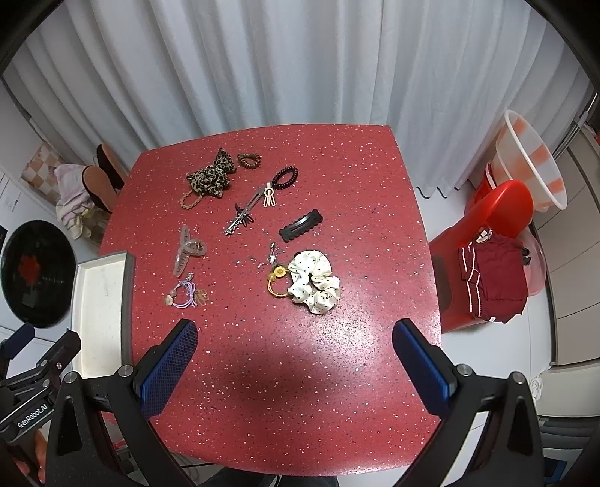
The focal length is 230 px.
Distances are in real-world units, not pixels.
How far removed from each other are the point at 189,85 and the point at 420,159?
0.941 m

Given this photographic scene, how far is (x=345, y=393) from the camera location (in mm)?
302

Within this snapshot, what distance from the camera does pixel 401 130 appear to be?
26.81 inches

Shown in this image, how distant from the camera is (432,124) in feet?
2.084

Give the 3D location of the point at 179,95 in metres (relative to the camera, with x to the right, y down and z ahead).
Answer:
(-0.416, -0.581, 0.606)

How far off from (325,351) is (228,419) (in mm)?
198

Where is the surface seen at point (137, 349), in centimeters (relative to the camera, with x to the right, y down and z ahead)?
(-30.7, 18.1, 34.7)

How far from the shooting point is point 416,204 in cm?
41.6

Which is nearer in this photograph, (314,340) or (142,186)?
(314,340)

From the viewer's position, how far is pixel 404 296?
1.155 ft

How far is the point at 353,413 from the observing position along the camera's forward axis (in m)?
0.288

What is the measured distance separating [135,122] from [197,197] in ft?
1.889

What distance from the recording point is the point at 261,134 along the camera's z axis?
52.9cm

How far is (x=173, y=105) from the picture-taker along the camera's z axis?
62.9 centimetres

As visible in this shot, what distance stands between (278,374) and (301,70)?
773 mm

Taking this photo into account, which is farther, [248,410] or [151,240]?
[151,240]

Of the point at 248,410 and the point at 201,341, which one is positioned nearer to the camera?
the point at 248,410

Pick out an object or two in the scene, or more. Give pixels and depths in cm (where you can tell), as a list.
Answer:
- yellow flower tie [277,275]
- cream dotted scrunchie [315,281]: 34.6 cm
